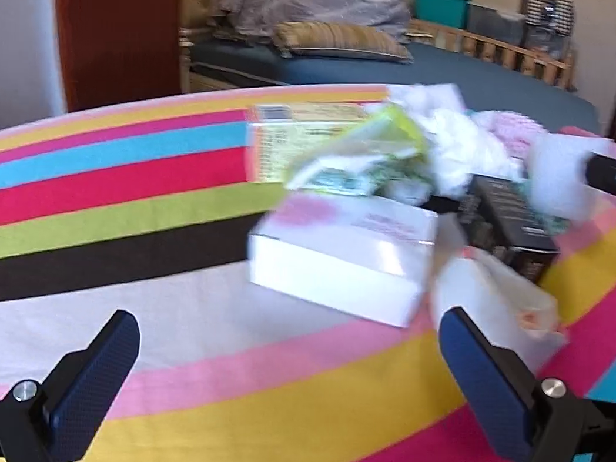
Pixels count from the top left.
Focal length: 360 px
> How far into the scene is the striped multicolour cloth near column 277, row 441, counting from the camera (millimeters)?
131 millimeters
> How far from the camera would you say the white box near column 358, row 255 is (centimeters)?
17.8 centimeters
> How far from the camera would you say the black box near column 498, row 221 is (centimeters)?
20.1 centimeters
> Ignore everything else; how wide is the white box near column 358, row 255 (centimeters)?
6.6 centimeters
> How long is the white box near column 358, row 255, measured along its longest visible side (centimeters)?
9.3 centimeters
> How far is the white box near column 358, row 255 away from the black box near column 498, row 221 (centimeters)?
10.0 centimeters
